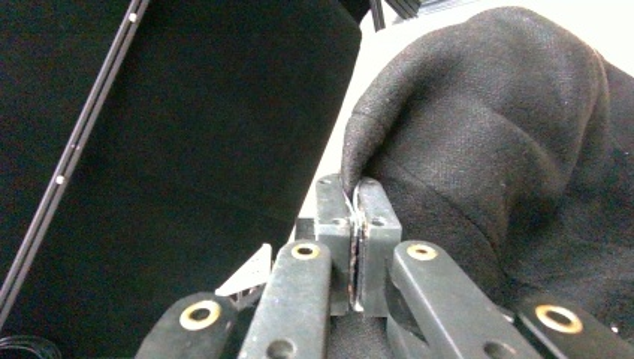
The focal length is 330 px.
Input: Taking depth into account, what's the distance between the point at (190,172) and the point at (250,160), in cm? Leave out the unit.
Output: 23.4
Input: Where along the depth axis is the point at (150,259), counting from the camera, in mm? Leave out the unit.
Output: 1200
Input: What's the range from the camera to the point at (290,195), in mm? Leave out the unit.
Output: 1449
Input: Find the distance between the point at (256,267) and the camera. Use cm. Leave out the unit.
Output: 43.5
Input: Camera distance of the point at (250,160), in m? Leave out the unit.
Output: 1.313
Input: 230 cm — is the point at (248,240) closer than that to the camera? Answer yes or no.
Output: yes
